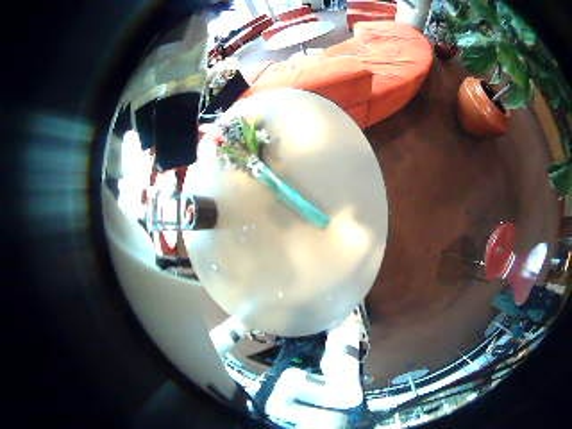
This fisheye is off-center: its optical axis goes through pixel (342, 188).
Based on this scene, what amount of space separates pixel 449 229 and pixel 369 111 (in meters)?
1.202

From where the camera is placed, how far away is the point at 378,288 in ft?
3.167

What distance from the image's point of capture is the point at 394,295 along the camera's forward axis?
0.938 metres

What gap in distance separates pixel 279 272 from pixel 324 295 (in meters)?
0.134

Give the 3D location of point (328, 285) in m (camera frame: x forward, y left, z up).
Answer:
(0.291, 0.039, -0.242)

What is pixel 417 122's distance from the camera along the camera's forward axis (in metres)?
1.127

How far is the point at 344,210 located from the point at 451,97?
76.54 inches

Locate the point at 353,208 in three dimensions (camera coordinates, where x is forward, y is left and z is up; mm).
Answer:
(315, -23, -46)

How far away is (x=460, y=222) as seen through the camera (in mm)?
963

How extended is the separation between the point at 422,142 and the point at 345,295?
4.271 ft

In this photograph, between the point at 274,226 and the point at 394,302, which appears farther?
the point at 394,302

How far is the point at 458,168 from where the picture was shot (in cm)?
102.8

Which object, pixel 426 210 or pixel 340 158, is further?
pixel 426 210

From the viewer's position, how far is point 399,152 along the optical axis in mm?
1104

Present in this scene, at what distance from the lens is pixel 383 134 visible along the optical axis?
1.141 meters

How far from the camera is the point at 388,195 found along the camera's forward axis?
3.502 ft

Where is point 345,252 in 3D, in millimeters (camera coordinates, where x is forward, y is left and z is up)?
(301, -6, -152)

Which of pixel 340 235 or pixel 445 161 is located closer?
pixel 340 235

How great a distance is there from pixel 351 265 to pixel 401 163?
1013 mm

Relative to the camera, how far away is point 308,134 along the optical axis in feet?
1.161

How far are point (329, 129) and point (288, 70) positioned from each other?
2.116 ft
